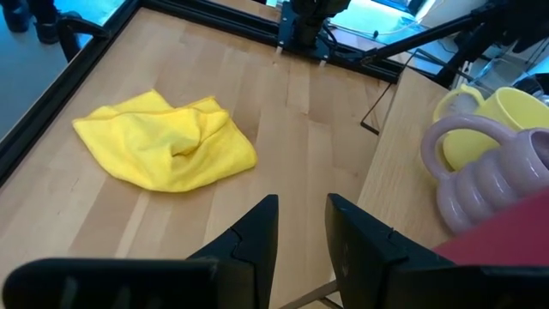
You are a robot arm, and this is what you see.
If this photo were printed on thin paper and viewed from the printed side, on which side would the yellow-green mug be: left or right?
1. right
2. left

1.

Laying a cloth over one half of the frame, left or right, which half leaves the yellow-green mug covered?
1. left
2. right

2.

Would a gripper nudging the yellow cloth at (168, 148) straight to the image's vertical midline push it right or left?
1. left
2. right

2.

